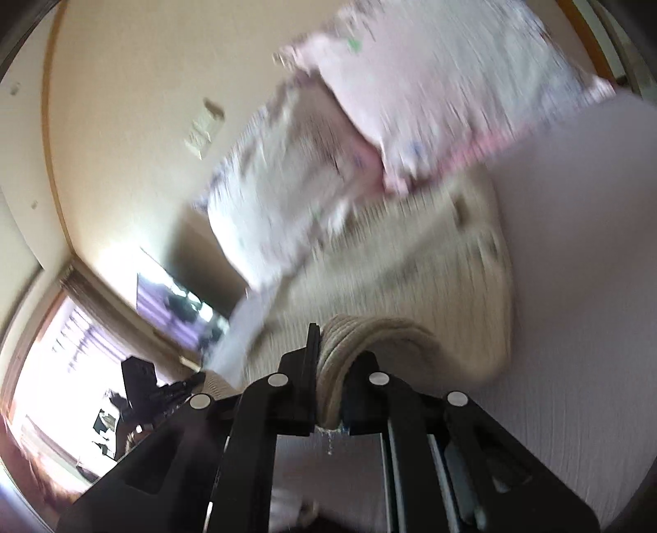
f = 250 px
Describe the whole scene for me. The view is a tilted, wide-angle look at a bedroom, with a bed covered in a greyish sheet and two pale patterned pillows against a beige wall. A ribbed, cream-coloured knit lies on the bed, with its near edge between the black jaws at the bottom. On the left there is a bright window with curtains, and a dark screen with reflections sits near the wall.
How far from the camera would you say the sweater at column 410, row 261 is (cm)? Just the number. 31.1
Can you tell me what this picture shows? A black robot gripper is holding the edge of a beige knitted item on a bed with pillows, seen through a wide-angle camera.
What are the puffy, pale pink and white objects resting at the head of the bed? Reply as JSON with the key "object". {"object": "pillows"}
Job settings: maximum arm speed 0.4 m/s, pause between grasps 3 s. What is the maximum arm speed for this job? 0.4 m/s
